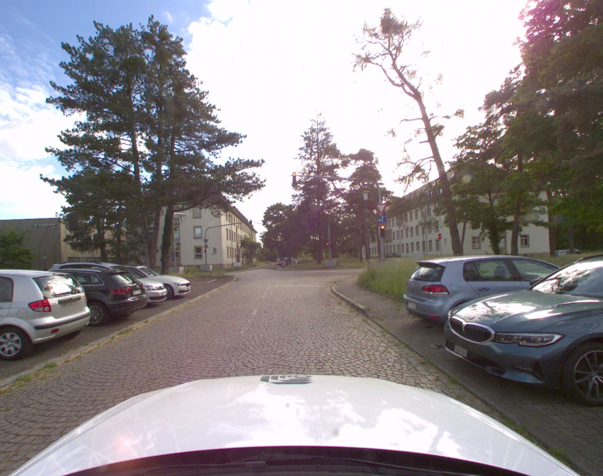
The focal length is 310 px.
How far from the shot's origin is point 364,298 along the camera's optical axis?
10.6 m

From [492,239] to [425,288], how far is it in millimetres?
29556

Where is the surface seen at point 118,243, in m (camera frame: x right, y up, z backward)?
(-27.99, -0.85, -45.83)

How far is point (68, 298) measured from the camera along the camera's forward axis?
5.54m

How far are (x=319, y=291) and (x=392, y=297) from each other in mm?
4879

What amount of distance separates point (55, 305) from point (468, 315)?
6747mm

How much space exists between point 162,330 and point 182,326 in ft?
1.42

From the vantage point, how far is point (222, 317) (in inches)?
324

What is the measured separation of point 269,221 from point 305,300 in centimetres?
5360

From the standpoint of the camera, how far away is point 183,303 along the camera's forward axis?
11.9 m

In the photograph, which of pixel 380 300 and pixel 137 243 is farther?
pixel 137 243

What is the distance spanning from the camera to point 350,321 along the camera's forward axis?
755 centimetres

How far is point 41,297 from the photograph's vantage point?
5.12m

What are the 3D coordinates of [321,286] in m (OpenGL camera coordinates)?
(1.04, -2.64, -17.06)

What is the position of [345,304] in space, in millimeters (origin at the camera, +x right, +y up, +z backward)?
(1405, -2166, -10286)

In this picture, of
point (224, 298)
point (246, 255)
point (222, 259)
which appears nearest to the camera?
point (224, 298)

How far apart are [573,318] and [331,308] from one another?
6423 millimetres

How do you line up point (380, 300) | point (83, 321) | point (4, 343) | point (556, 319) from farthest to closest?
point (380, 300) > point (83, 321) > point (4, 343) > point (556, 319)

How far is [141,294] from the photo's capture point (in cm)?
843

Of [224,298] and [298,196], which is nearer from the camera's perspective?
[224,298]

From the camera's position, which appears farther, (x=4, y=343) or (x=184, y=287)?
(x=184, y=287)

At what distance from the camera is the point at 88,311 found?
6142 millimetres

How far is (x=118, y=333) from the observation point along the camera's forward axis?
6891mm
